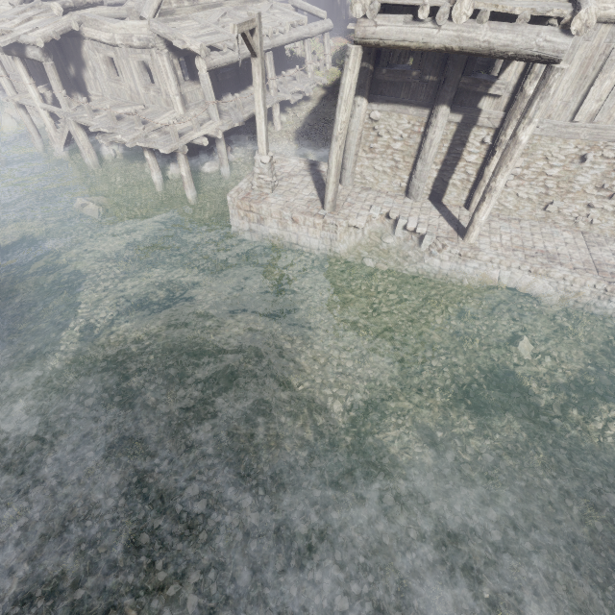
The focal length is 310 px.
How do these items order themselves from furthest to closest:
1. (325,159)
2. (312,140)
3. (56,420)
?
(312,140)
(325,159)
(56,420)

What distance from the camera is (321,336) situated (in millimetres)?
8852

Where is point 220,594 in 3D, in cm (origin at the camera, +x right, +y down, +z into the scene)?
(-144, 477, 511)

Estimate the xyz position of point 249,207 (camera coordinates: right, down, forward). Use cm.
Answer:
(-209, -360, 1103)

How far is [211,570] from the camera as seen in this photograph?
17.3 feet

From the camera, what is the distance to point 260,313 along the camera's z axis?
9492 mm

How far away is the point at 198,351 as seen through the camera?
8547 millimetres

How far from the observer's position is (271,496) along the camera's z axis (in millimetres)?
6125

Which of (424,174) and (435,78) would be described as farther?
(424,174)

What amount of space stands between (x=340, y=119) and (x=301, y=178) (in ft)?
12.3

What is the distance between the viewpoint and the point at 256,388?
778 centimetres

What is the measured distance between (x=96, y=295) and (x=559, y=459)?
13.3 m

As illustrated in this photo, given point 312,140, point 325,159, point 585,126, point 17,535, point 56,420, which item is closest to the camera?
point 17,535

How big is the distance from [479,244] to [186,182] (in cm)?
1166

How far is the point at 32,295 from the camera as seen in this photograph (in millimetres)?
10039

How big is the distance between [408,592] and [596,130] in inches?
480

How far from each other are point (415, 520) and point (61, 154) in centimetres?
2304

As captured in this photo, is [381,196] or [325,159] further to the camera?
[325,159]

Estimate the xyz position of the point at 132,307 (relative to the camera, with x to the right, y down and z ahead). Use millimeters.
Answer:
(-5512, 15, 9664)

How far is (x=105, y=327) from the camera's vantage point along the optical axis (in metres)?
9.13

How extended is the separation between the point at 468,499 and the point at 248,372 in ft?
18.3

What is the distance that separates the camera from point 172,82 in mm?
13141

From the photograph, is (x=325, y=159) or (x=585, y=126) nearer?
(x=585, y=126)
